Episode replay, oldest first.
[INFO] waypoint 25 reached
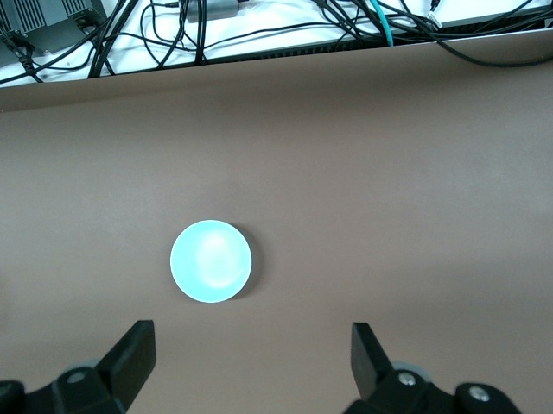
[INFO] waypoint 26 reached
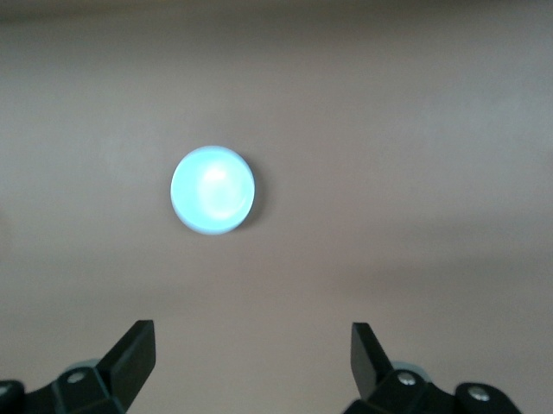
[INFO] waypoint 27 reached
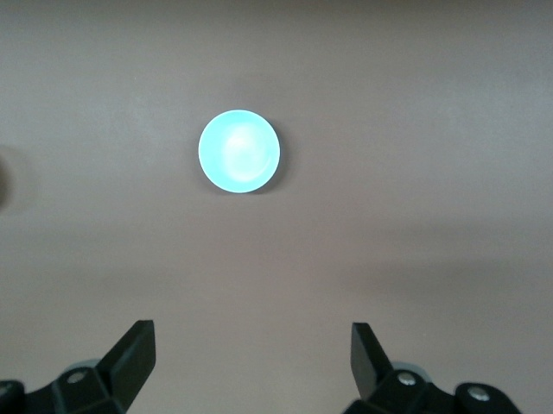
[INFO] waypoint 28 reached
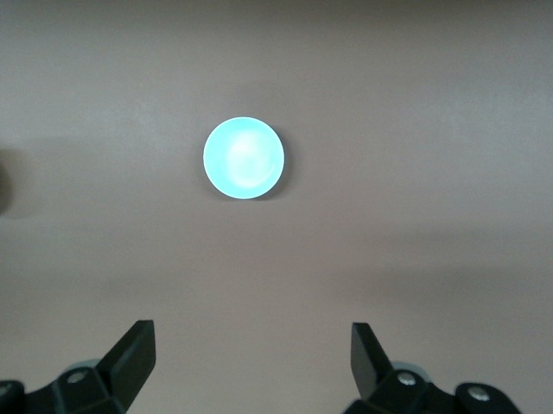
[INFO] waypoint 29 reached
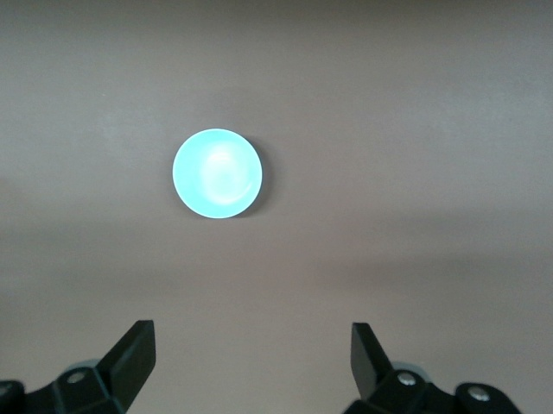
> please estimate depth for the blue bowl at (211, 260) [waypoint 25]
I'd say 20.4 inches.
